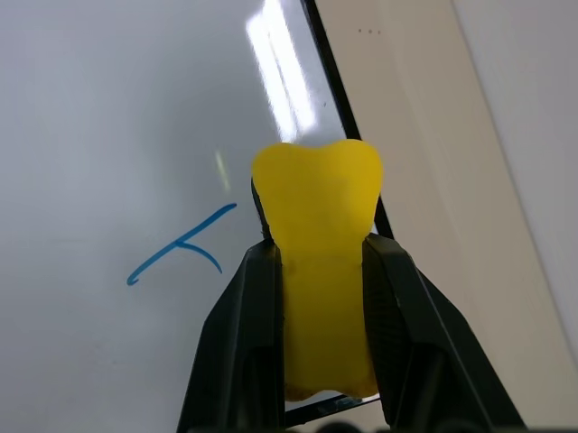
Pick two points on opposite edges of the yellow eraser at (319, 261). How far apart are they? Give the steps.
True size ~ 6.0 cm
Edge pixels: (316, 147), (323, 389)
Size in the image = sqrt((323 - 316)**2 + (389 - 147)**2) = 242 px
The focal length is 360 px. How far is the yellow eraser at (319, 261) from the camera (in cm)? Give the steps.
Depth = focal length * true size / size in the image = 360 * 6.0 / 242 = 8.9 cm
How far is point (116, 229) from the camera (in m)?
0.135
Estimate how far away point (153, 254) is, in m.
0.135
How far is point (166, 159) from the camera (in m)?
0.135
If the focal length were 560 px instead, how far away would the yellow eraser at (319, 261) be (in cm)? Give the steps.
Depth = focal length * true size / size in the image = 560 * 6.0 / 242 = 13.9 cm
